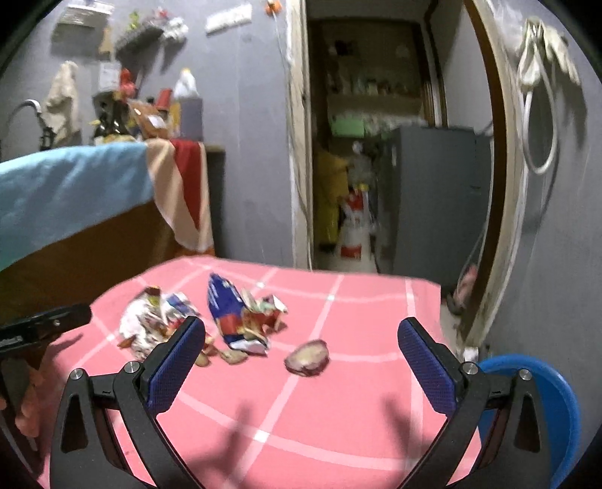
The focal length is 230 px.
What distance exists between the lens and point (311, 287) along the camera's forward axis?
0.334m

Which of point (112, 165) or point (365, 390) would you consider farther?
point (112, 165)

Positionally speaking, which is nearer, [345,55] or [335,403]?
[335,403]

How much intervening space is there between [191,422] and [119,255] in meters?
0.335

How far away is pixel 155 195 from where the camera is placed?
15.62 inches

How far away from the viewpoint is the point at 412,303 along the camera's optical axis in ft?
0.834

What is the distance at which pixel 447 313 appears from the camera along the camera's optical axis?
95.0 cm

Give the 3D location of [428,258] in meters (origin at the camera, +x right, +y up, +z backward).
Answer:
(0.615, -0.039, -0.976)

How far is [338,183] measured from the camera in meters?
1.503

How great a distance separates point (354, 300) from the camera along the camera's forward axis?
0.293m

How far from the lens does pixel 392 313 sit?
244 millimetres

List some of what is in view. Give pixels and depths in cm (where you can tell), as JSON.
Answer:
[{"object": "dark blue snack bag", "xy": [226, 308], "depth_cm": 26.1}, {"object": "blue basin", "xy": [557, 406]}]

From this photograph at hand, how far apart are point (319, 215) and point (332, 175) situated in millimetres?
295

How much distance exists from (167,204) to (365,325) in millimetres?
446

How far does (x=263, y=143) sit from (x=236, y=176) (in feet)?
0.444

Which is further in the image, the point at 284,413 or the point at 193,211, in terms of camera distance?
the point at 193,211

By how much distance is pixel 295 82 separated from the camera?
0.536 metres

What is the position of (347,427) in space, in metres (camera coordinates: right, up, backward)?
(0.035, -0.127, -0.127)
